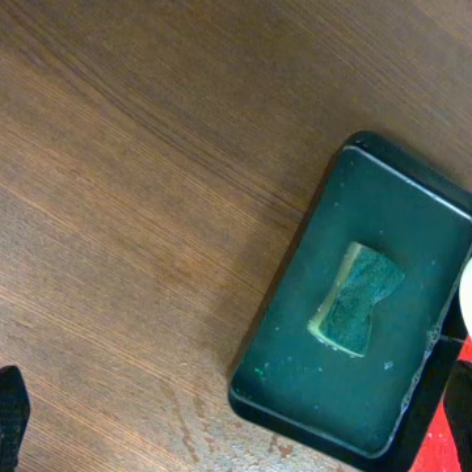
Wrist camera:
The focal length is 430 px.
To look directly at the sponge, should a person sharing the camera's viewpoint turn right or left? right
Which side of the image, left or right, is farther from the sponge? left
